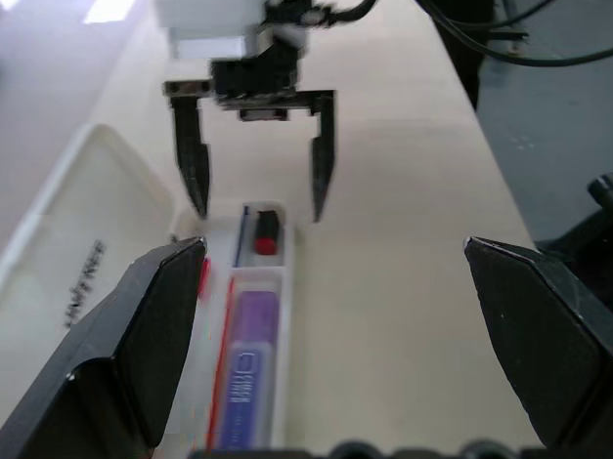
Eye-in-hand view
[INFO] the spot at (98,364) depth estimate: 6 centimetres.
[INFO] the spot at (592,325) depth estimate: 6 centimetres.
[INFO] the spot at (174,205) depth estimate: 31 centimetres.
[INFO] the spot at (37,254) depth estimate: 18 centimetres.
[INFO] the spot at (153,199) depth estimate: 28 centimetres.
